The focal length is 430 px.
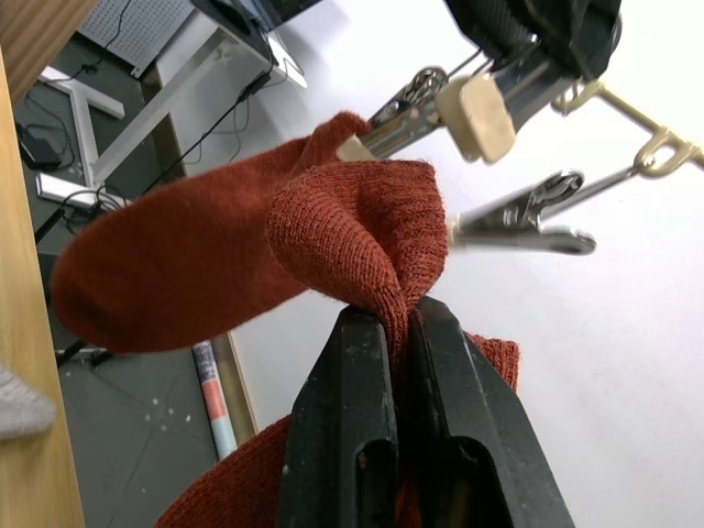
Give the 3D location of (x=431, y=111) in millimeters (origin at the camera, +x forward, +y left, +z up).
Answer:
(137, -26, 48)

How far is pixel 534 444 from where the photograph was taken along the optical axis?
6.1 centimetres

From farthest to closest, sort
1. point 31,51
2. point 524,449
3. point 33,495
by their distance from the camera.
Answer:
point 31,51, point 33,495, point 524,449

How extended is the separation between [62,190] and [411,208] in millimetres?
1184

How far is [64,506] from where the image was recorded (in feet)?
0.61

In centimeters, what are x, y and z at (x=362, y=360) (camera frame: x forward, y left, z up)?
(6.9, -0.2, -1.6)

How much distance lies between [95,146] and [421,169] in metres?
1.34

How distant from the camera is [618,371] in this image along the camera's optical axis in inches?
27.95

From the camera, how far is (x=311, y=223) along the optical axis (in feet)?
0.32

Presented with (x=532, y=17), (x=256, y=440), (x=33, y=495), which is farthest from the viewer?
(x=33, y=495)

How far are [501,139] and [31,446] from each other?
229 millimetres

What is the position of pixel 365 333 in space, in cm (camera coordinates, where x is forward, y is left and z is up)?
(7.4, -0.2, -1.3)

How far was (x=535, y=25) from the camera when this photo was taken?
125 mm

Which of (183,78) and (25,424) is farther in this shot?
(183,78)

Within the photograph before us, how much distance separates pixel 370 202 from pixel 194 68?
1078mm

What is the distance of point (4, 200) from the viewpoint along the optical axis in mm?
240

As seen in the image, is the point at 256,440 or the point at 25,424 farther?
the point at 25,424

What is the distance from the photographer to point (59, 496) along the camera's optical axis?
18.8cm

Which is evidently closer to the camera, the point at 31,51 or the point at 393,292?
the point at 393,292

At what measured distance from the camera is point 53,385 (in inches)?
8.20

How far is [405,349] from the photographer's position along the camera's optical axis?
7.8cm

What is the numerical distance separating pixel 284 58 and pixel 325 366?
1156mm

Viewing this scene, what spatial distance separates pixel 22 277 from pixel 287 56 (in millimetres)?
1053
